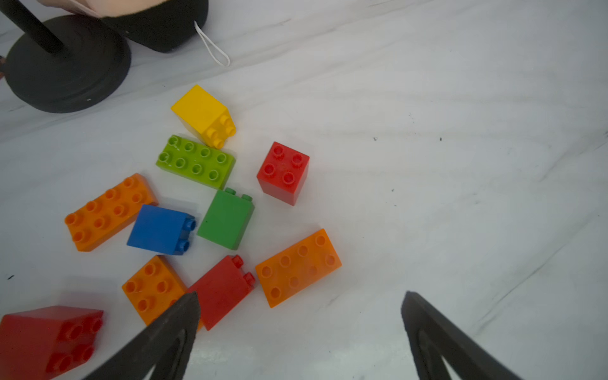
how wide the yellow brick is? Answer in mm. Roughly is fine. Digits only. 34
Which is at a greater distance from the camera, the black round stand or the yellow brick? black round stand
